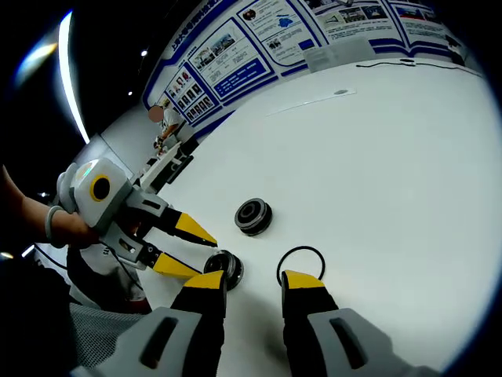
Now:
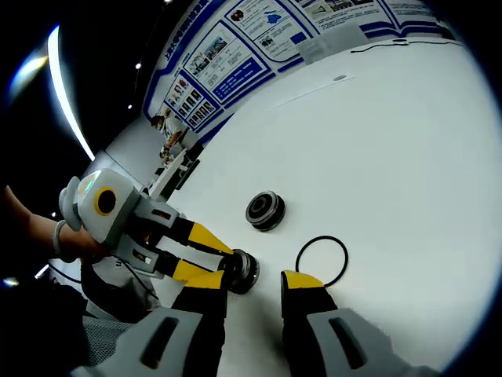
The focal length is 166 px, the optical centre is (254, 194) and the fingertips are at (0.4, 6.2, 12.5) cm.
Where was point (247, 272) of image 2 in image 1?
[232, 272]
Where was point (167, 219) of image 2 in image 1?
[157, 209]
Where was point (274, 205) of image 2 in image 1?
[262, 212]
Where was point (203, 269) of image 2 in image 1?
[182, 263]
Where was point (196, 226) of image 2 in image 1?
[183, 216]
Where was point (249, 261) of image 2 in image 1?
[234, 262]
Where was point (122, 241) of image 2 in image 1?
[111, 229]
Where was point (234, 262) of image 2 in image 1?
[220, 262]
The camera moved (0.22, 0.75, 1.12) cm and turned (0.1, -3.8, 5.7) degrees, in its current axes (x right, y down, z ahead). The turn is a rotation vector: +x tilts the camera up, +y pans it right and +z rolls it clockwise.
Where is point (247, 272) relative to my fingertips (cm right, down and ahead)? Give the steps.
Match in image 1: (232, 272)
Lens distortion: small
Without the rotation = (232, 272) rotated by (-0.1, 3.8, -5.7) degrees = (251, 273)
Parallax in x = 251 − 247 = 4 px, too small to triangulate
Estimated depth ≈ 13.3 cm
Right of the camera ≈ -0.6 cm
Down from the camera ≈ 6.7 cm
From the fingertips = (right, down, depth) − fingertips = (-0.6, 6.7, 13.3) − (0.4, 6.2, 12.5) = (-1.0, 0.5, 0.8) cm
Between the fingers? maybe
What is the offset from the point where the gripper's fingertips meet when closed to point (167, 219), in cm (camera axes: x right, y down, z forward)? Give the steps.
Match in image 1: (157, 209)
Lens distortion: too large to triangulate
Estimated depth ≈ 15.9 cm
Right of the camera ≈ -9.2 cm
Down from the camera ≈ 2.7 cm
From the fingertips = (right, down, depth) − fingertips = (-9.2, 2.7, 15.9) − (0.4, 6.2, 12.5) = (-9.6, -3.5, 3.4) cm
Between the fingers? no
